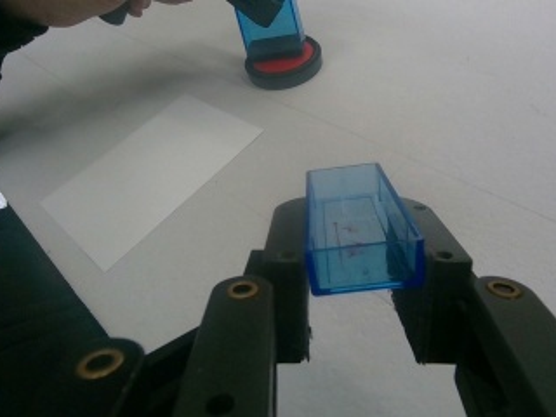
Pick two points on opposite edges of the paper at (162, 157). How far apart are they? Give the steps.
Real span ≈ 14.7 cm
Edges: (73, 237), (217, 109)
Span in pixels = √((217 − 73)² + (237 − 109)²) = 193 px
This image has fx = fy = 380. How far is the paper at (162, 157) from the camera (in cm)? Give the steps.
Depth = focal length × real span ÷ span in pixels = 380 × 14.7 ÷ 193 = 28.9 cm
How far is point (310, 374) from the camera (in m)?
0.18
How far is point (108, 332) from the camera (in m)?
0.21
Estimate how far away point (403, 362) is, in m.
0.18
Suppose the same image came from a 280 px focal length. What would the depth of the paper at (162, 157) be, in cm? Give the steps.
Depth = focal length × real span ÷ span in pixels = 280 × 14.7 ÷ 193 = 21.3 cm
